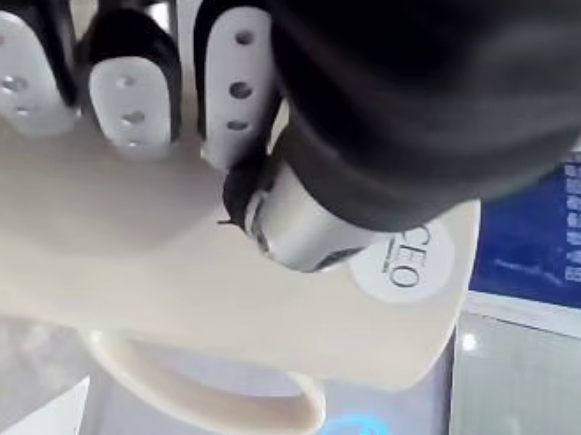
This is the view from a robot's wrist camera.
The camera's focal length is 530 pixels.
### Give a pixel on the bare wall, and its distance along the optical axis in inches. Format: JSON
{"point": null, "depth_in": null}

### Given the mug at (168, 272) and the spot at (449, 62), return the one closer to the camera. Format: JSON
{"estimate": "spot at (449, 62)"}

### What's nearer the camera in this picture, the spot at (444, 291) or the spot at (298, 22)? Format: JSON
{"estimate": "spot at (298, 22)"}

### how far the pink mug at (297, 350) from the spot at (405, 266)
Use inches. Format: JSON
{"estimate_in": null}

